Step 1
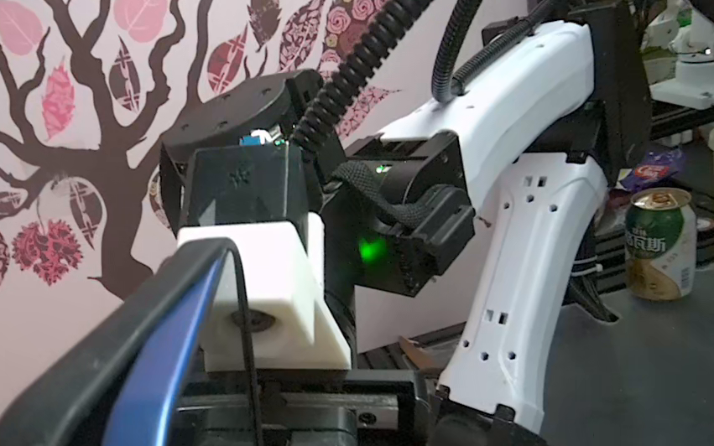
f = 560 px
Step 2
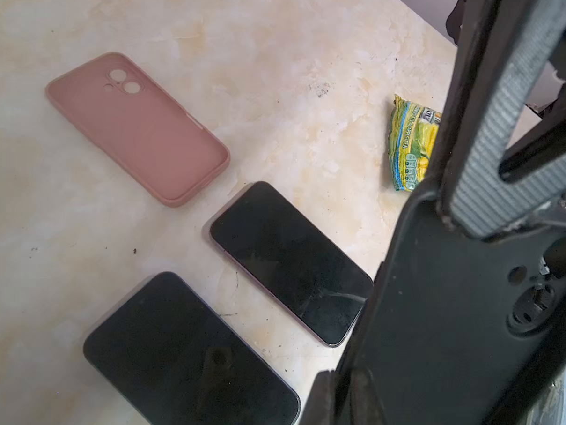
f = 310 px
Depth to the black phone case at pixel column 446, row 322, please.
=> 9.4 centimetres
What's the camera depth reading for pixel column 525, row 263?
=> 8.5 centimetres
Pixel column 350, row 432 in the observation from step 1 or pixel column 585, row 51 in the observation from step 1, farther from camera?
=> pixel column 585, row 51 in the observation from step 1
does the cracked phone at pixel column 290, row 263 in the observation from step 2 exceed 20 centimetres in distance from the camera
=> yes
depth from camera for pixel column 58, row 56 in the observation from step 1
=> 57.1 centimetres
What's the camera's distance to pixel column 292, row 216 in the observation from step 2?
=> 29.7 centimetres
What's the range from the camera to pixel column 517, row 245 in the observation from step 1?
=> 45.5 centimetres
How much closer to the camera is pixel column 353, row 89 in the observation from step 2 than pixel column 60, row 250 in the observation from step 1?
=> 24.1 centimetres
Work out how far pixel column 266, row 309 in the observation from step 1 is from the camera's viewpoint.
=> 12.6 centimetres
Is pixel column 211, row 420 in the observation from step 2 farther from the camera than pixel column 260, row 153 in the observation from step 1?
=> yes
